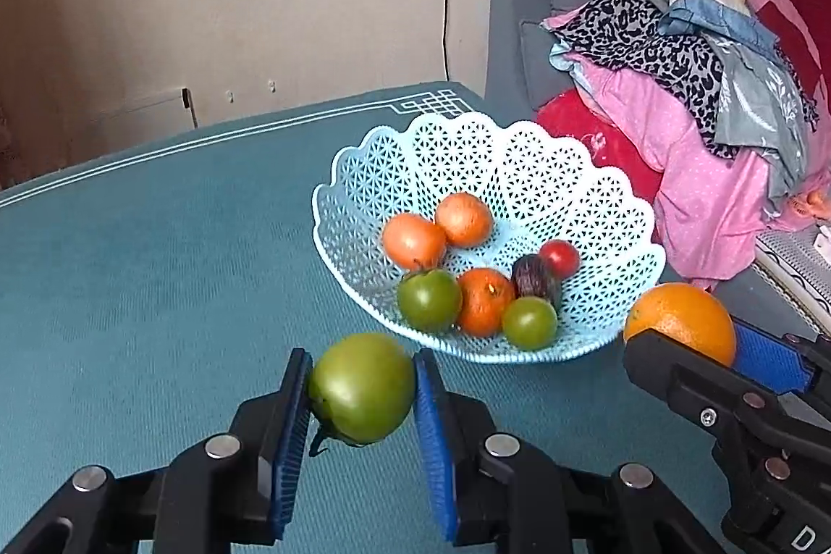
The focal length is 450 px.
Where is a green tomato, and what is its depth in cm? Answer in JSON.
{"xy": [429, 298], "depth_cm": 22.3}
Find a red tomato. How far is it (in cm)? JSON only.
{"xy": [558, 252], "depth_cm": 26.7}
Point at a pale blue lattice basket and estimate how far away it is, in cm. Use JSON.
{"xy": [542, 187], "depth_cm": 32.3}
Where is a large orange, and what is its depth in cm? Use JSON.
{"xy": [679, 311], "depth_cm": 11.4}
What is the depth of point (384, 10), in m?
1.351
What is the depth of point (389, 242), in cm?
27.9
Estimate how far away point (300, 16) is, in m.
1.265
